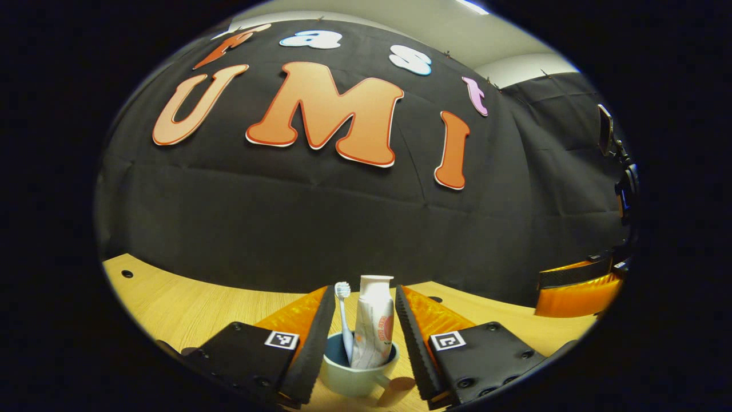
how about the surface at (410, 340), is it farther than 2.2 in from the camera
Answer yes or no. Yes
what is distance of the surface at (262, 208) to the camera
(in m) 0.391 m
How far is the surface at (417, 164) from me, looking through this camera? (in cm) 54.3 cm
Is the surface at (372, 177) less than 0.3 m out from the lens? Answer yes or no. No
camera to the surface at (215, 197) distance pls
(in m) 0.335 m
